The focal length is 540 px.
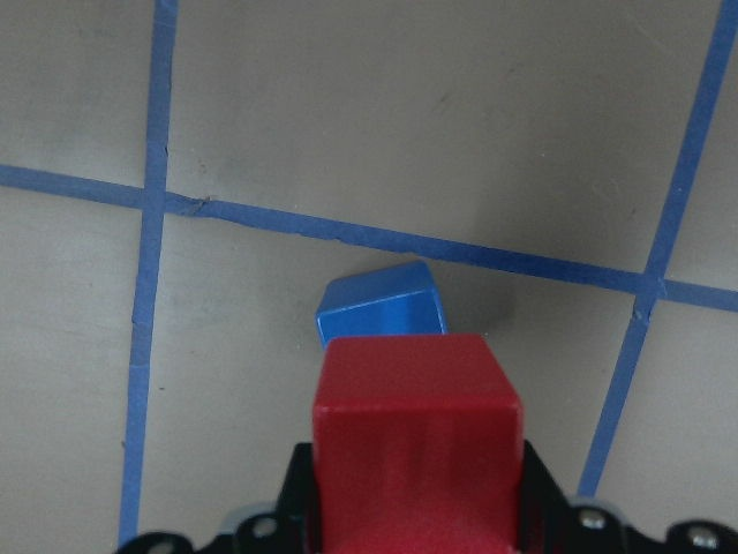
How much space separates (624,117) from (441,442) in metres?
0.18

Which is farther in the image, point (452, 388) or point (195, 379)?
point (195, 379)

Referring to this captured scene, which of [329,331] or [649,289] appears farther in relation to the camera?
[649,289]

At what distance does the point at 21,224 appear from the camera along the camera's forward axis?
0.25 m

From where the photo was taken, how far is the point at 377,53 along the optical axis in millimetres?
232

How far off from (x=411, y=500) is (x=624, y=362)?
0.583 feet

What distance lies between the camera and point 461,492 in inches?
5.05

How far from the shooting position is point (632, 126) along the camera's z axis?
23.7 cm

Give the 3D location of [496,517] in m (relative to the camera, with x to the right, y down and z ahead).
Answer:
(0.030, 0.058, 0.129)

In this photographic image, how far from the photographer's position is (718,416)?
270 millimetres

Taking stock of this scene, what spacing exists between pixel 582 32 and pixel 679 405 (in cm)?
18.5

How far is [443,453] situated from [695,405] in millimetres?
205

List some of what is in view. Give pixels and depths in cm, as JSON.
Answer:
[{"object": "blue block", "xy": [379, 305], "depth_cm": 20.8}, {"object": "red block", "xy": [415, 433], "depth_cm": 12.6}]

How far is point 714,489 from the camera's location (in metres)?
0.28

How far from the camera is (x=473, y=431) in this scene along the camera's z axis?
12.6cm

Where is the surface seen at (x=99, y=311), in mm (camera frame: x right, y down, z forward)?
(-133, 17, 263)

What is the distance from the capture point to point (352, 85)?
0.23 metres
